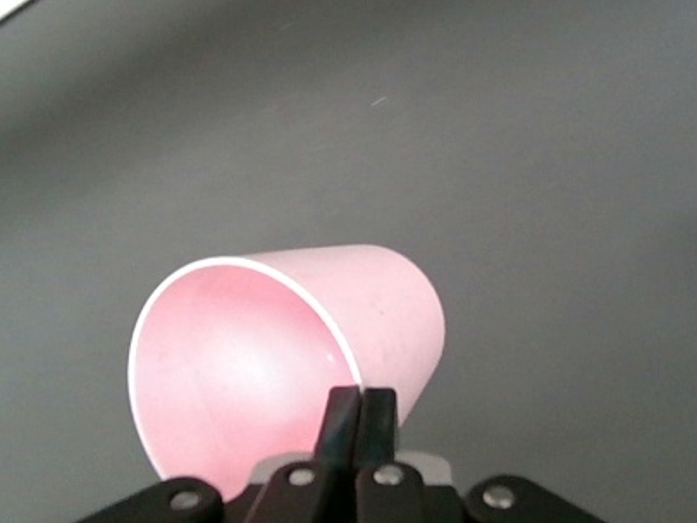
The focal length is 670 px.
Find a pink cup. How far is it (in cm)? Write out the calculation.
Position in the image: (243, 341)
Edges: (133, 415), (427, 281)
Span in pixels = √((427 − 133)² + (415 − 281)²) = 323 px
Real span ≈ 9.8 cm
Depth = focal length × real span ÷ span in pixels = 670 × 9.8 ÷ 323 = 20.3 cm
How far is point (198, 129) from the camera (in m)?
0.623
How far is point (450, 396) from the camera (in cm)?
57.9
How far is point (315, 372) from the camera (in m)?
0.228
